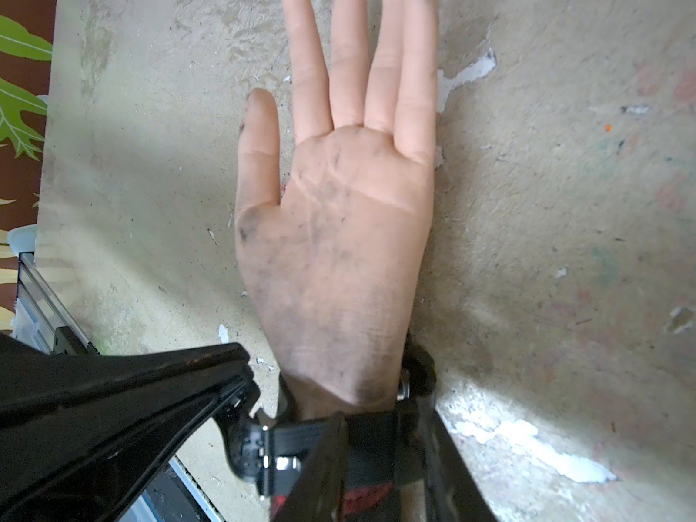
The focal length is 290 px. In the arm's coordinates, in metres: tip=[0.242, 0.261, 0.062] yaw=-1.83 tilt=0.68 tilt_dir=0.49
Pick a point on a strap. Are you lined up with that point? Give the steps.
Strap: at (368, 447)
Spot straight below the gripper: (393, 417)
Offset right in the picture ≈ -0.007 m
Offset up in the picture ≈ -0.008 m
Picture right, in the arm's axes = (cos(yaw), sin(yaw)) = (cos(-1.83), sin(-1.83)) = (-0.256, -0.967)
Picture up, in the arm's axes = (-sin(yaw), cos(yaw)) = (0.967, -0.256)
Move = offset right · picture right + offset up · picture up = -0.007 · (-0.256, -0.967) + (-0.008) · (0.967, -0.256) = (-0.006, 0.009) m
New position = tip + move = (0.242, 0.261) + (-0.006, 0.009) = (0.236, 0.270) m
Length of the move = √((-0.006)² + 0.009²) = 0.011 m
Lined up (within 0.02 m)? 0.011 < 0.02, so yes
